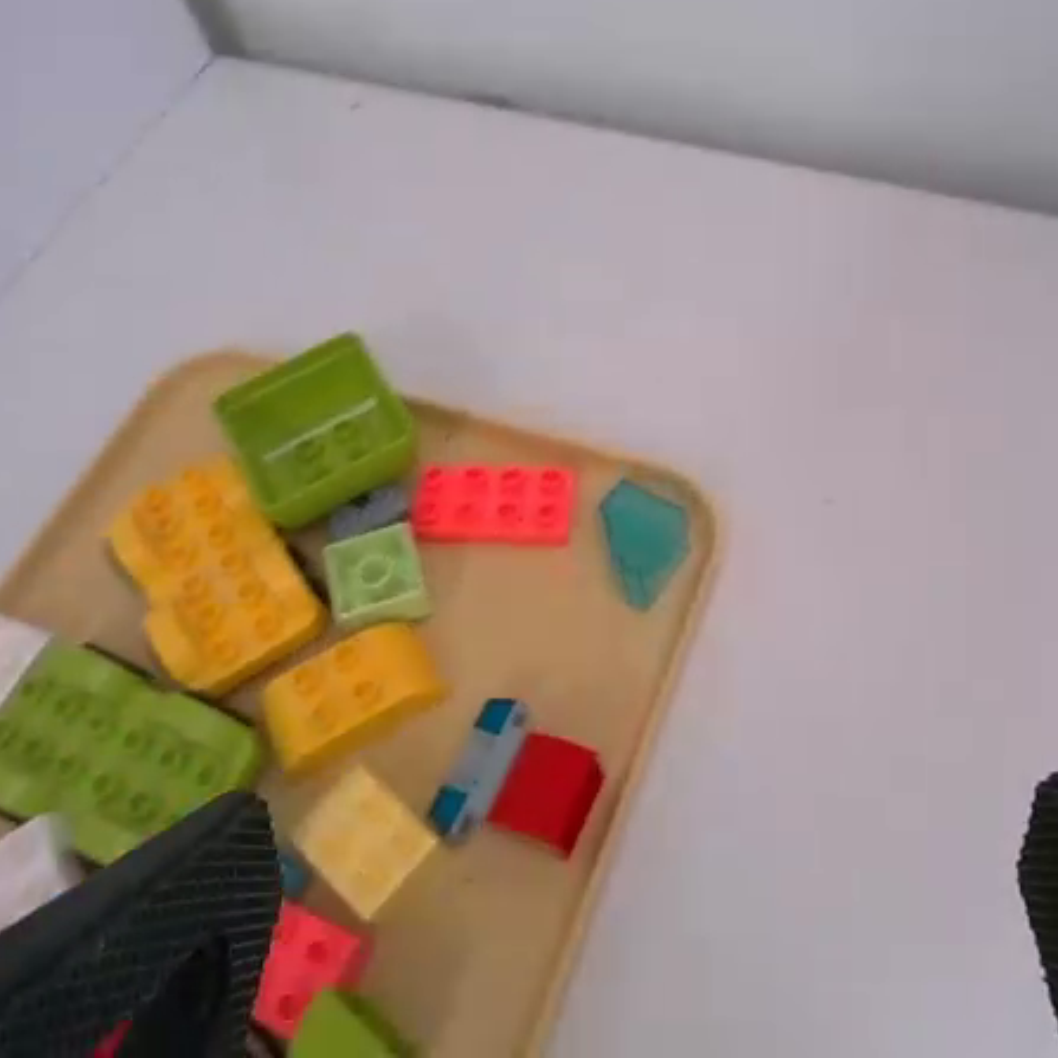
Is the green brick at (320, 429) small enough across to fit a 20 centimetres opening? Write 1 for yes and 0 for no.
1
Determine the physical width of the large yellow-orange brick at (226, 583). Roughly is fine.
About 6 centimetres.
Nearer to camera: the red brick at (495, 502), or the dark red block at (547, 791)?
Closer: the dark red block
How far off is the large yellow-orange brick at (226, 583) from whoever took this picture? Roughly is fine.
I'd estimate 35 centimetres.
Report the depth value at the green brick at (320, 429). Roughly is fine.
I'd estimate 39 centimetres.
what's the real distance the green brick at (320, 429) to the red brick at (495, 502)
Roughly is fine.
approx 8 centimetres
